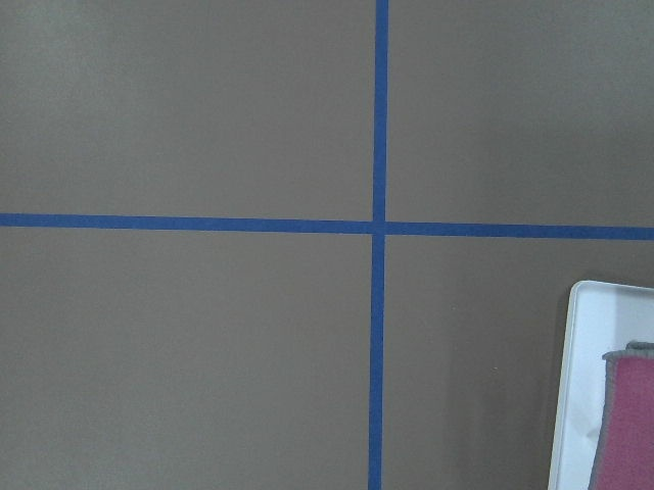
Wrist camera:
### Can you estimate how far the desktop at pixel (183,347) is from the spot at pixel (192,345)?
Close to 0.3 inches.

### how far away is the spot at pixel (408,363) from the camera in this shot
Maybe 14.3 inches.

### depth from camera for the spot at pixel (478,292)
Roughly 14.4 inches.

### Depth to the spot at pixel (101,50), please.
Close to 14.6 inches.

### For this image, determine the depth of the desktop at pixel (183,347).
14.3 inches, roughly.

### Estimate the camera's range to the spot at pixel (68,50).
I'd estimate 14.6 inches.

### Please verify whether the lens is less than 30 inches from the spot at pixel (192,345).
yes

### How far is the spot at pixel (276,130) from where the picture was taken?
Looks like 14.6 inches.

